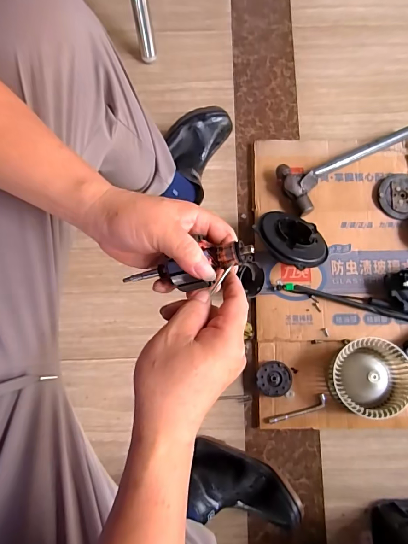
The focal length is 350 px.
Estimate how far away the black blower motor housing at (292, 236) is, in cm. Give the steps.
Opposite edges: (255, 227), (328, 253)
True span ≈ 15.9 cm
Apparent span = sqrt((328 - 255)^2 + (253 - 227)^2) = 77 px
Distance from the camera = focal length * true span / apparent span = 350 * 15.9 / 77 = 72.3 cm
